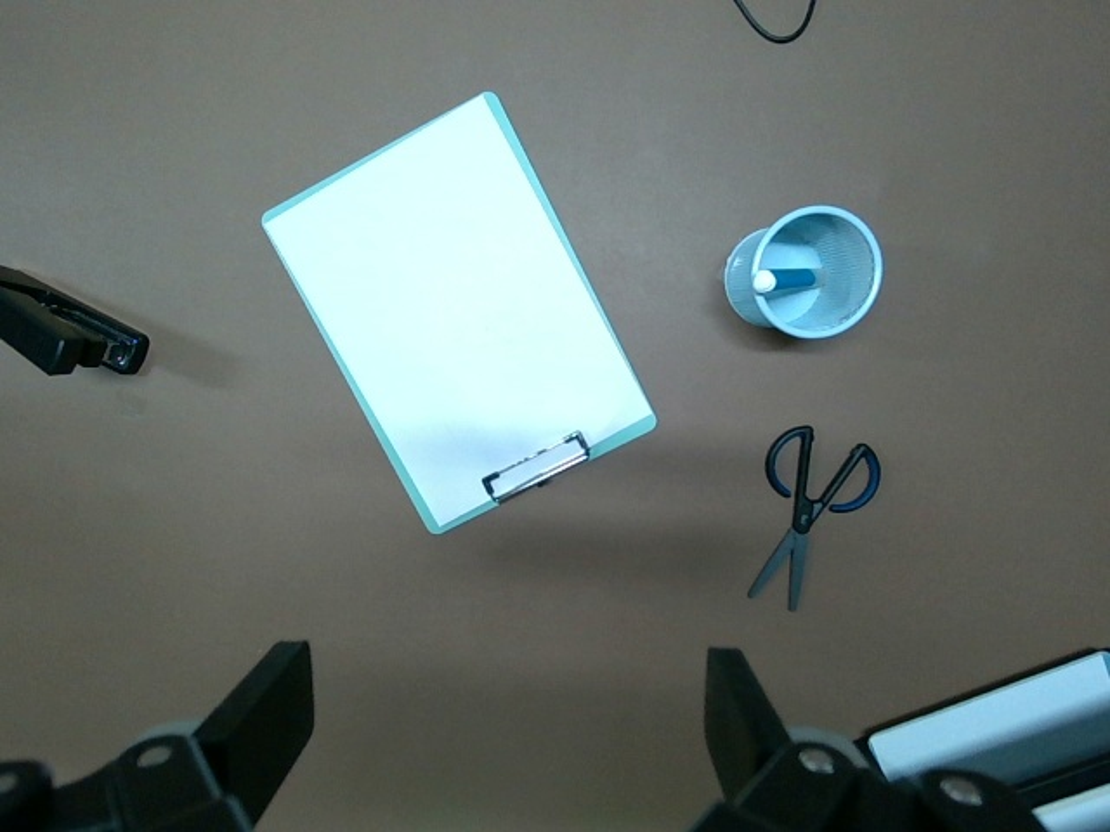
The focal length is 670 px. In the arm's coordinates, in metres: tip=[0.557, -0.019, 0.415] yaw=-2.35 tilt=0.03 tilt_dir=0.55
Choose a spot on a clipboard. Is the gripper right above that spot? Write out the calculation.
Clipboard: at (434, 267)
Spot straight below the gripper: (558, 436)
Gap right in the image ~ -0.101 m
Gap up in the image ~ 0.145 m
Image right, in the arm's axes = (cos(yaw), sin(yaw)) = (cos(-2.35), sin(-2.35)) = (-0.703, -0.711)
Image up, in the arm's axes = (-sin(yaw), cos(yaw)) = (0.711, -0.703)
Move = gap right * image right + gap up * image up = -0.101 * (-0.703, -0.711) + 0.145 * (0.711, -0.703) = (0.174, -0.030) m
Target = tip + move = (0.557, -0.019) + (0.174, -0.030) = (0.731, -0.049) m
Distance to move = sqrt(0.174**2 + (-0.030)**2) = 0.177 m
Lined up (within 0.02 m)? 0.177 >= 0.02, so no
